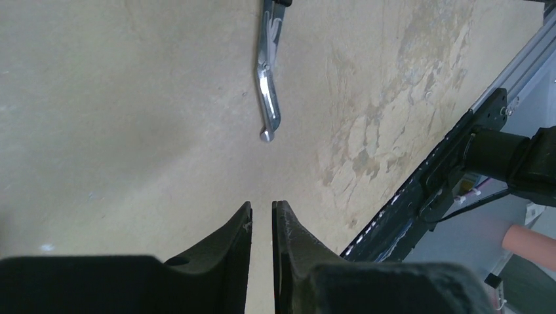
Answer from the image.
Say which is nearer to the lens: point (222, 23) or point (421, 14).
point (222, 23)
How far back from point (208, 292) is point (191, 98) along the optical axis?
~5.1 inches
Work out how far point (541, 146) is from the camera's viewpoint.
~12.5 inches
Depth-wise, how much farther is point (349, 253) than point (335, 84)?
~3.5 inches
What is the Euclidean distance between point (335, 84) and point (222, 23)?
~4.3 inches
